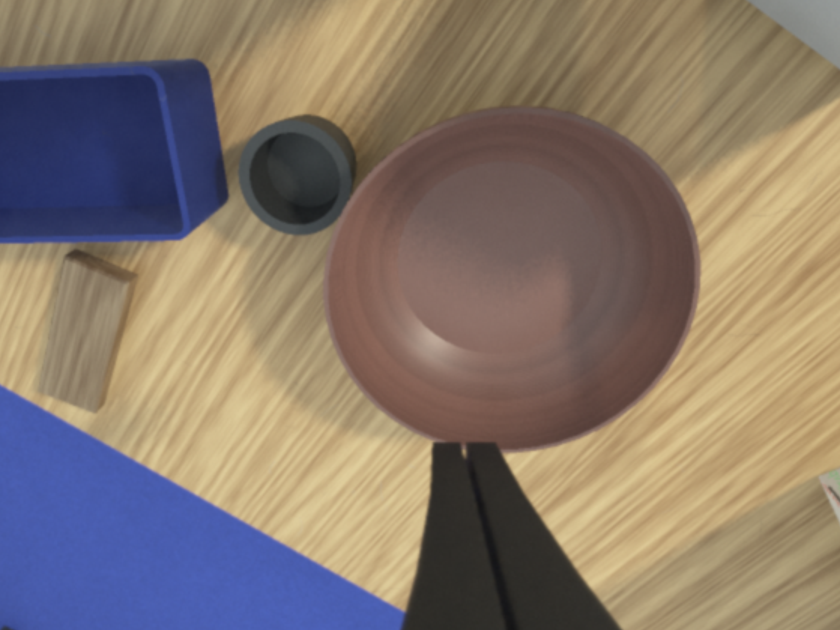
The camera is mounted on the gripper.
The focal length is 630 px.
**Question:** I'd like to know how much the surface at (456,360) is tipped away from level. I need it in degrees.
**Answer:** 36

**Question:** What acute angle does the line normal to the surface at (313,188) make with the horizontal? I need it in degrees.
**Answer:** 90

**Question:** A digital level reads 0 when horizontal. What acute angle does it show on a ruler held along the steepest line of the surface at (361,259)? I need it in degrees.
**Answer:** 51

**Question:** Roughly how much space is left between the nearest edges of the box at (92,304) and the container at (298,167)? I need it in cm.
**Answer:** 5.6

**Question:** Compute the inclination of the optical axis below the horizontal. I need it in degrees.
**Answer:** 66

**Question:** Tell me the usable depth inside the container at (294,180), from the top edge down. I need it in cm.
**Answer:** 1.7

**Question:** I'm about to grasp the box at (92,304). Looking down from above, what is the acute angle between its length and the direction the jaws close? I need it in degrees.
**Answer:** 66

